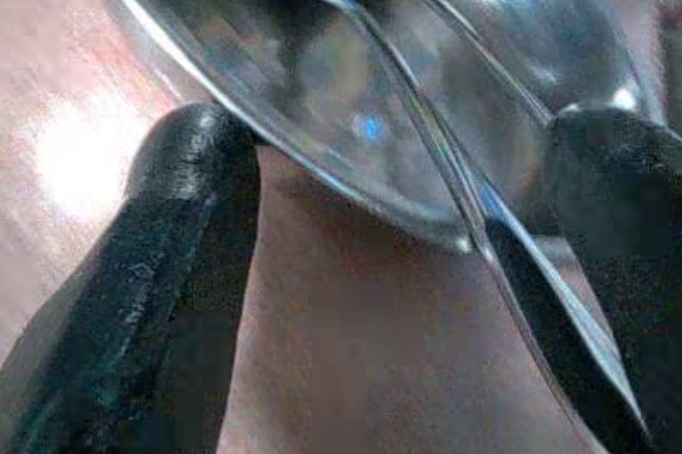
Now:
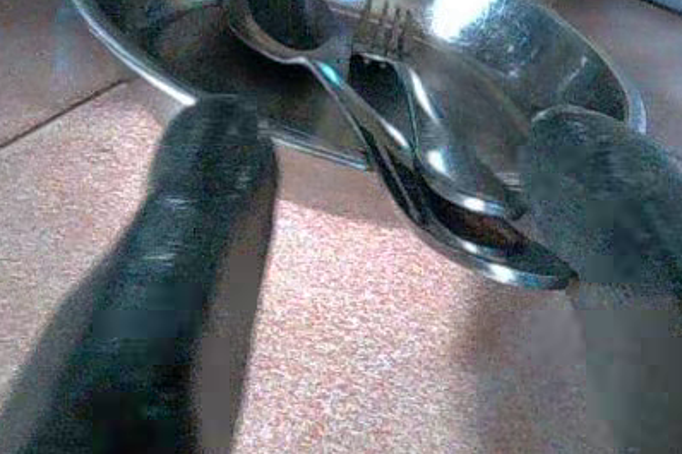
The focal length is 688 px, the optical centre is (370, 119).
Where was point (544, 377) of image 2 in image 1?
[454, 300]
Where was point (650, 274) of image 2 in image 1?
on the gripper
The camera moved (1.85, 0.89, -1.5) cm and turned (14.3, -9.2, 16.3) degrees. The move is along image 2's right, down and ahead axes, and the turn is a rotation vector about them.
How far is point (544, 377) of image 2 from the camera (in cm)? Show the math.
Match in image 1: (454, 300)
Lens distortion: small
Without the rotation = (454, 300) rotated by (-14.3, 9.2, -16.3) degrees = (665, 457)
Shift in x = 665 - 544 = 121 px
Pixels from centre = 665 - 370 = 295 px
Depth = (focal length × move right - pixels from centre × move ahead) / shift = (688 × 1.85 - 295 × (-1.5)) / 121 = (1272.8 - (-442.5)) / 121 = 1715.3 / 121 = 14.2 cm
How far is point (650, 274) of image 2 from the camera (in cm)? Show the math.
Match in image 1: it moves with the camera, so can't triangulate
Estimated depth ≈ 7.1 cm
